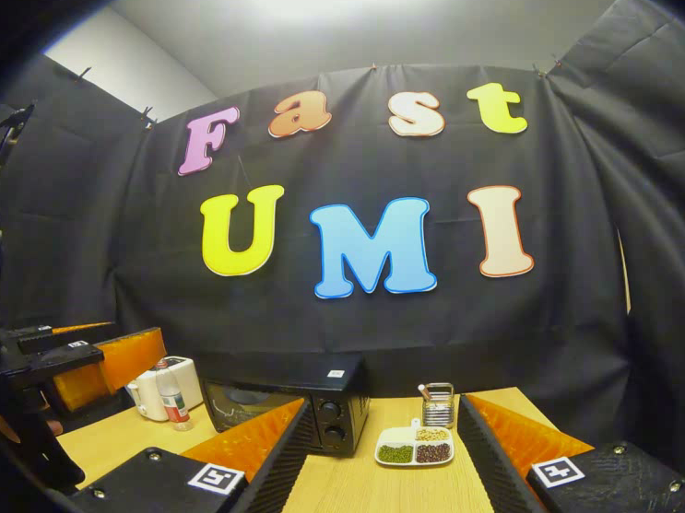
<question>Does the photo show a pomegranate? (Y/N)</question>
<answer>N.</answer>
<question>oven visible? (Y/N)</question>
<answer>Y.</answer>
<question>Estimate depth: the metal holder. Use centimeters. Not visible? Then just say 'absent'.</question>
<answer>55.0</answer>
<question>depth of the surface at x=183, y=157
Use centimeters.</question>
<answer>106.0</answer>
